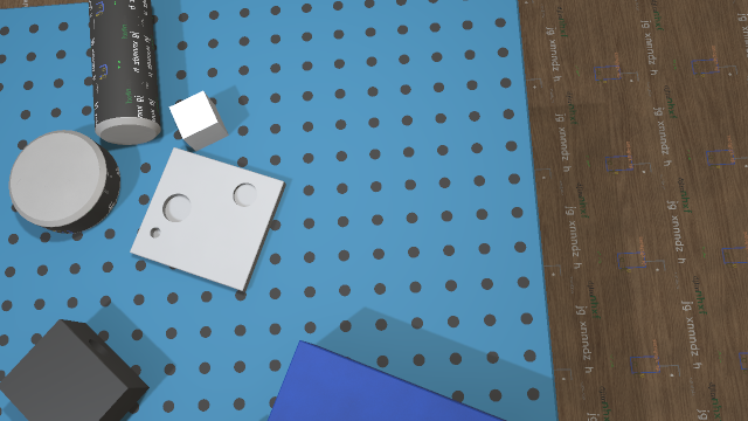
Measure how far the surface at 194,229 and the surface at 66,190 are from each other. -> about 11.0 centimetres
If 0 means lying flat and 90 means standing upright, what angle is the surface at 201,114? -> about 0 deg
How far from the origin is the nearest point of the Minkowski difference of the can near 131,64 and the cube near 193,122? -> about 1.2 centimetres
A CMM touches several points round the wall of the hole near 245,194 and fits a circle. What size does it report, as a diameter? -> about 2.1 centimetres
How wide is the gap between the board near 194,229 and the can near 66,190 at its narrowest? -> about 3.2 centimetres
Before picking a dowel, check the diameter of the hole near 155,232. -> about 0.9 centimetres
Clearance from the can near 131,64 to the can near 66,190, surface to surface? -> about 0.6 centimetres
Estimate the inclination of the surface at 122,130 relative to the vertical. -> about 1 deg
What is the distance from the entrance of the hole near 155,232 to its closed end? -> about 0.7 centimetres
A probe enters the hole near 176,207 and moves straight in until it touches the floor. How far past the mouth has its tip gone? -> about 0.6 centimetres
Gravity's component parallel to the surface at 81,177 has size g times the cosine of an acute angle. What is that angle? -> about 90 deg
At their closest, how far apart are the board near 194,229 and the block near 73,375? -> about 6.9 centimetres
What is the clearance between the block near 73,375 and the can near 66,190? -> about 7.8 centimetres
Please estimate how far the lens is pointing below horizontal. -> about 75 deg
